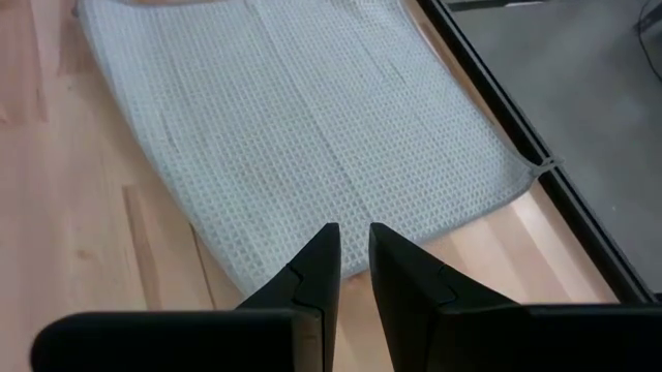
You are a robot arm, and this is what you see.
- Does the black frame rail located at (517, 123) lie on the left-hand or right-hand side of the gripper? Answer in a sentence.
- To reach the black frame rail located at (517, 123), the hand has to go right.
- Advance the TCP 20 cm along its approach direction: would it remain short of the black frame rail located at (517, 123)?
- Yes
